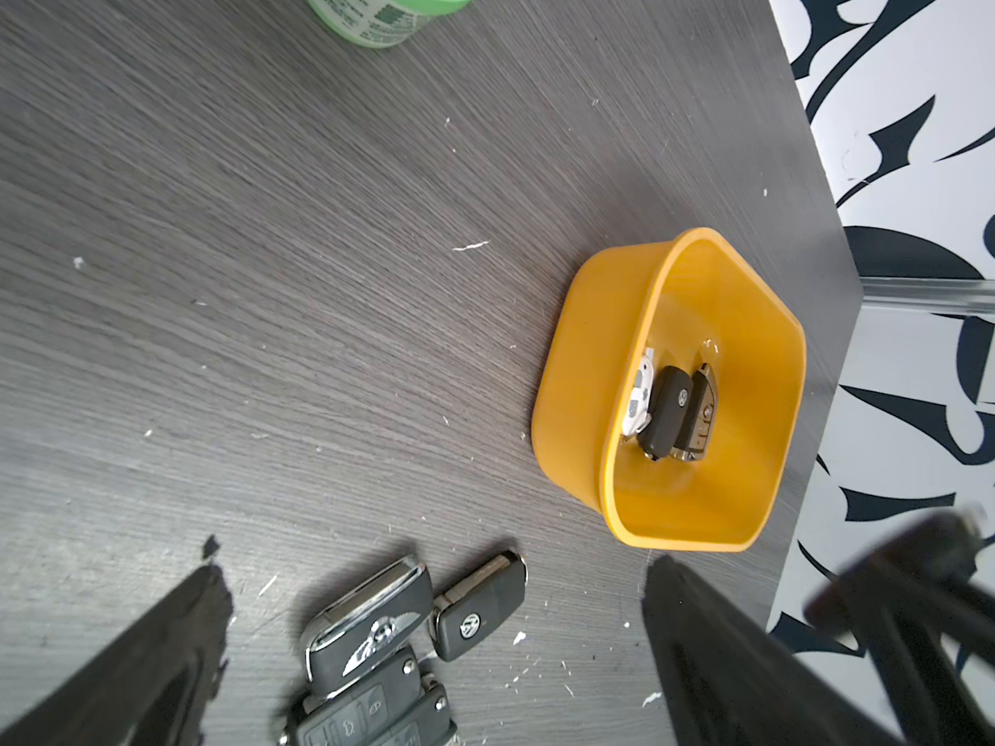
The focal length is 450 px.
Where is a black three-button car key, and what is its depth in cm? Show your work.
Location: (485, 598)
Edges: (433, 638), (526, 570)
Apparent span = sqrt((526 - 433)**2 + (638 - 570)**2) = 115 px
Physical span ~ 6.6 cm
Distance = focal length * physical span / apparent span = 450 * 6.6 / 115 = 25.8 cm
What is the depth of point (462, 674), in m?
0.267
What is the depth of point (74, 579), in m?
0.152
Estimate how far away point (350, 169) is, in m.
0.189
